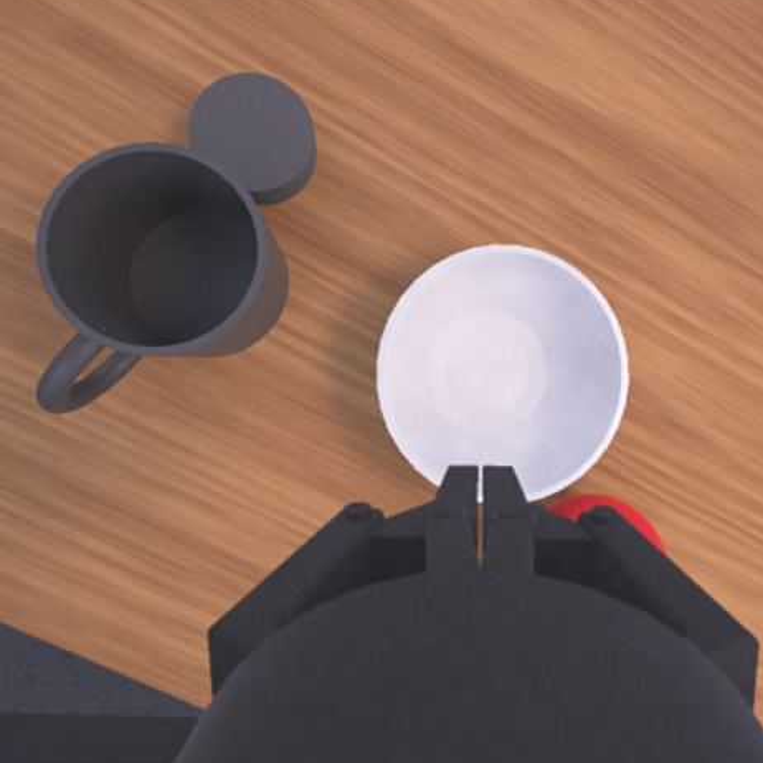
- What is the depth gap between the gripper fingertips and the cylinder near <256, 134>, along the approach direction only? Tell me briefly.
- 161 millimetres forward.
- What movement along the gripper's own three axes takes its tips to the mug near <152, 266>? Tell me briefly.
- Should be 151 millimetres left, 42 millimetres up and 159 millimetres forward.
- Give the horizontal offset in the image from the fingertips to the cylinder near <256, 134>. Tell me briefly.
- 100 millimetres left or so.
- Compute the depth of the bowl near <502, 369> in camera coordinates. Tell me briefly.
- Roughly 315 millimetres from the viewpoint.
- Robot, how far forward along the gripper's axis is the spot at pixel <177, 141> from your fingertips? Tell me briefly.
- The spot at pixel <177, 141> is 178 millimetres ahead.
- Teleop question: on the wrist feed, do I drive up or down to aim at the spot at pixel <250, 9>? Tell me briefly.
- Up, as the camera sees it.
- Give me the side offset to the bowl near <502, 369>, measured from the fingertips. Tell me briefly.
- It's 11 millimetres right.
- In the tool frame, what's the up-or-down component of the offset to the cylinder near <256, 134> from the tool axis? Tell me briefly.
- It's 100 millimetres up.
